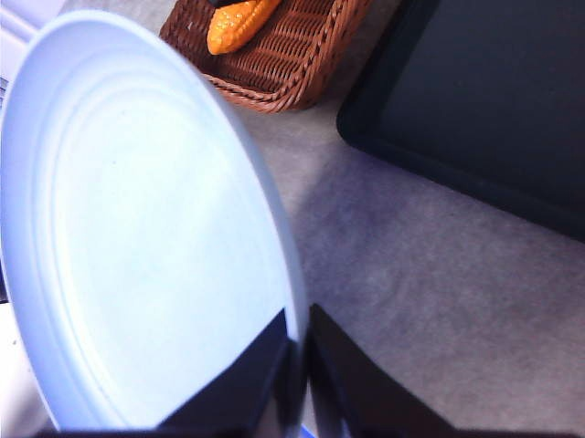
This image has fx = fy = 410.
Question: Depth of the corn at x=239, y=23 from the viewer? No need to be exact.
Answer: The depth is 37 cm.

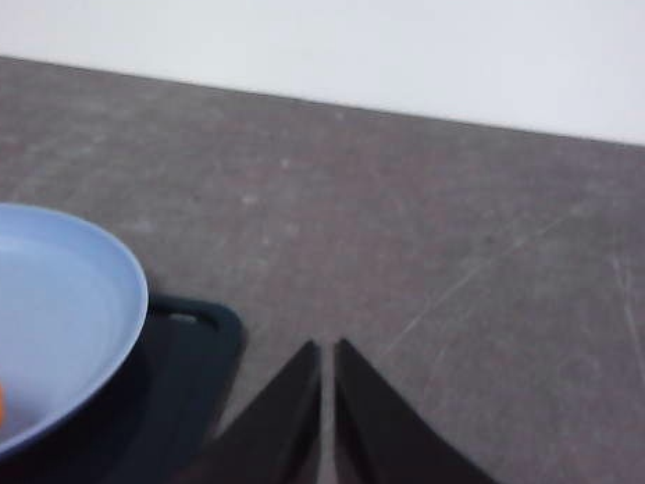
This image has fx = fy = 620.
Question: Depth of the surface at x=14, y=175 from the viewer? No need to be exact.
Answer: The depth is 47 cm.

